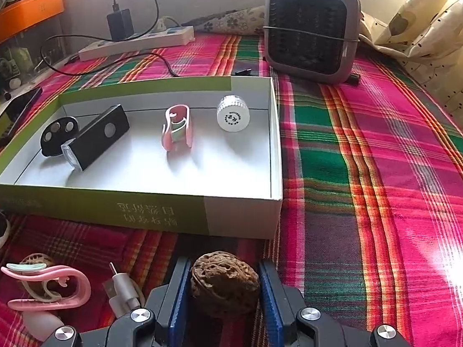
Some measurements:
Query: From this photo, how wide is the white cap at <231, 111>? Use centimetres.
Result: around 2.6 centimetres
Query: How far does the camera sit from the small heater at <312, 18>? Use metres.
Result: around 0.223 metres
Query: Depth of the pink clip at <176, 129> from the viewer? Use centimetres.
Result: around 19.7 centimetres
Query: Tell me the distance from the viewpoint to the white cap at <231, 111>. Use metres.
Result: around 0.196 metres
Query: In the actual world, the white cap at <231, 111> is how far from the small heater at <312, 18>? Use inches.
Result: around 6.6 inches
